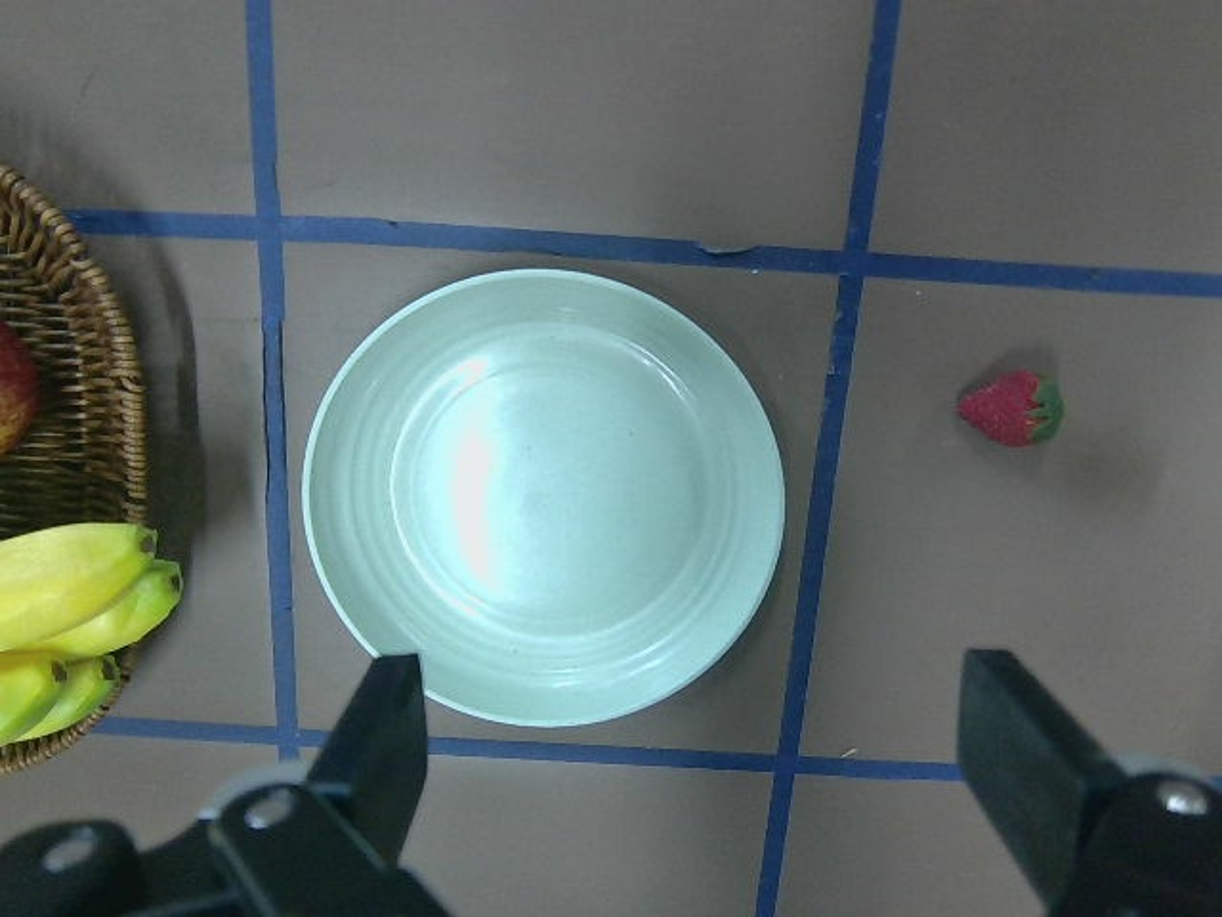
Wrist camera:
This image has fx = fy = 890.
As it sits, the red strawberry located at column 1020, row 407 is 0.03 m tall.
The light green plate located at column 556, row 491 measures 0.20 m across.
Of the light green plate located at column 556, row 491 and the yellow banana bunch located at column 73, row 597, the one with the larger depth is the light green plate.
